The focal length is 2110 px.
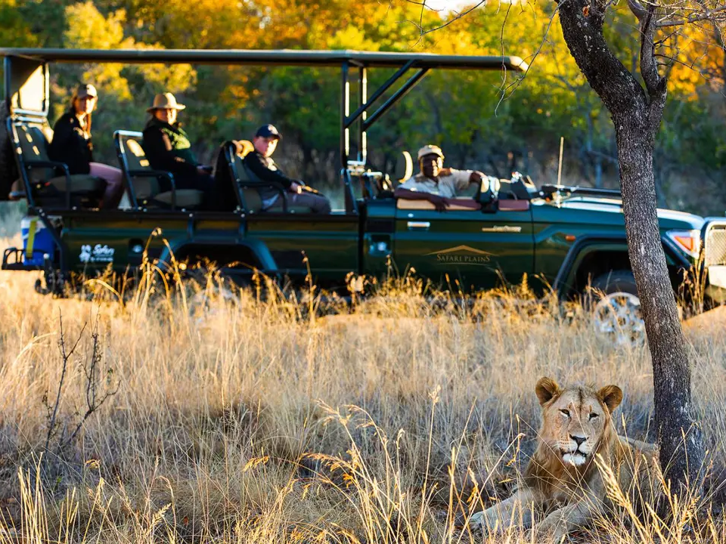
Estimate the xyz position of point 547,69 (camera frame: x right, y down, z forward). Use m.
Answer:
(3.26, -3.58, 37.23)

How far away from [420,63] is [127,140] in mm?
2582

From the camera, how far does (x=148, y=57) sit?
619 inches

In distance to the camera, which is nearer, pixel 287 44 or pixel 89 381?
pixel 89 381

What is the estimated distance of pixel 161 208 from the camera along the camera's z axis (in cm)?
1653

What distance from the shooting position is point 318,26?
65.2m

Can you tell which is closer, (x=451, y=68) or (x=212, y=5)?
(x=451, y=68)

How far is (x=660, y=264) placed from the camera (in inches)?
341

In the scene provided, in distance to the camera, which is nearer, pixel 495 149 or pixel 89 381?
pixel 89 381

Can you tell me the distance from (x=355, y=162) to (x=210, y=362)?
345 cm

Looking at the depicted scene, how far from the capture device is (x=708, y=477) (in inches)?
355

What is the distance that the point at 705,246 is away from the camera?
50.8 ft

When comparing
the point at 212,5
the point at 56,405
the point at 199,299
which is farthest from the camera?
the point at 212,5

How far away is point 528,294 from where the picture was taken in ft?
51.1

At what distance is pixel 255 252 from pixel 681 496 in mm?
7912

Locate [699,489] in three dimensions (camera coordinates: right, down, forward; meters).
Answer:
(1.39, 0.90, 8.68)

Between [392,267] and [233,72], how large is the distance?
43.7 metres

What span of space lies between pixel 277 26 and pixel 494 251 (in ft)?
183

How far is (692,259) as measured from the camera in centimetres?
1530

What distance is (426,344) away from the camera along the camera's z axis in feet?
45.9

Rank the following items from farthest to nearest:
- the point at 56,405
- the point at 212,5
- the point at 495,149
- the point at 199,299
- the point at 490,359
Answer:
the point at 212,5
the point at 495,149
the point at 199,299
the point at 490,359
the point at 56,405

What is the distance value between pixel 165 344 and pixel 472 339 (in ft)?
7.40

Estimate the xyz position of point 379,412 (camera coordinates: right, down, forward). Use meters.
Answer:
(0.09, 0.76, 11.41)
